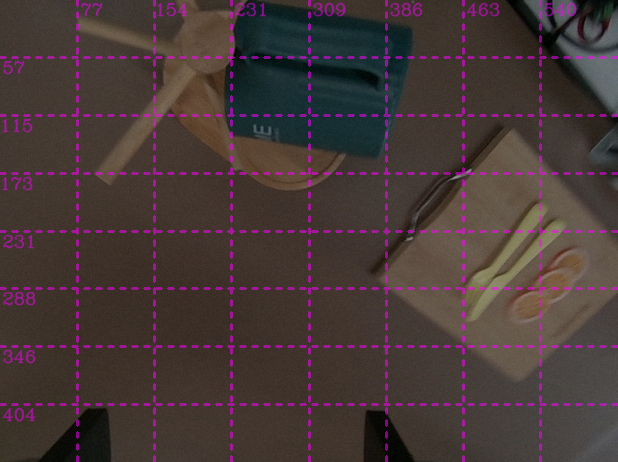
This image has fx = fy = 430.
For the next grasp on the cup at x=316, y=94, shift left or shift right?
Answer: Right, I think.
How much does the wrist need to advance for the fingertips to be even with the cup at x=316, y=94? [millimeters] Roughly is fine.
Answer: 82 millimeters or so.
